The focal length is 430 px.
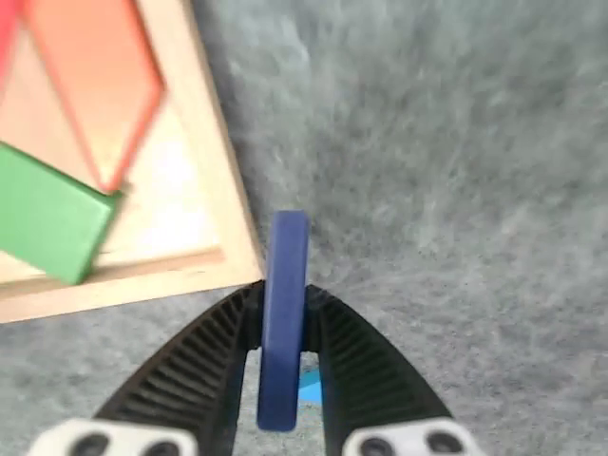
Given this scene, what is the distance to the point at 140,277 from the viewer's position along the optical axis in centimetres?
13.9

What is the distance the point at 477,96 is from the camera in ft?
0.39

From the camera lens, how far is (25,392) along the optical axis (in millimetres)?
175

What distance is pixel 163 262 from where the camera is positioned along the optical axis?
5.62 inches

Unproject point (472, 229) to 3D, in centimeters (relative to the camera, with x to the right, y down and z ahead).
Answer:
(5.1, 0.0, 13.7)

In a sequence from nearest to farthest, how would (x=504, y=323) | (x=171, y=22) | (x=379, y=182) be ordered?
(x=171, y=22) < (x=379, y=182) < (x=504, y=323)

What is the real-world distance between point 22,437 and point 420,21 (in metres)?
0.23

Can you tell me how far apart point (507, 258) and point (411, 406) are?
0.08 meters

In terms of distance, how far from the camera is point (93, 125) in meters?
0.12

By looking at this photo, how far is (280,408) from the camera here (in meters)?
0.11

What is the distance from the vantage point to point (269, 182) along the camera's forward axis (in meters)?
0.13

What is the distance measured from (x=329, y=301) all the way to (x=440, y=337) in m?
0.06

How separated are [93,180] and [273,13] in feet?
0.22

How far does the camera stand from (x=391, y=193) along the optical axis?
0.431 feet

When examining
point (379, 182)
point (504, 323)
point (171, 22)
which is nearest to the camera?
point (171, 22)

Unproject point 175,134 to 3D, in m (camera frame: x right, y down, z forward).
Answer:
(-0.040, -0.027, 0.125)

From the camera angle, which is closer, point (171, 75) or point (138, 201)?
point (171, 75)

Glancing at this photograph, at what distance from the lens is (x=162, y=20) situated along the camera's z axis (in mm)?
106

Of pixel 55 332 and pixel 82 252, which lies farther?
pixel 55 332

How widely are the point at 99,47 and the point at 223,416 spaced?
9.2 centimetres

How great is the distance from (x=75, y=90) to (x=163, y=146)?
0.03m

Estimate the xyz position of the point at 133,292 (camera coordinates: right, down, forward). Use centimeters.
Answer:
(-5.9, 2.1, 14.1)
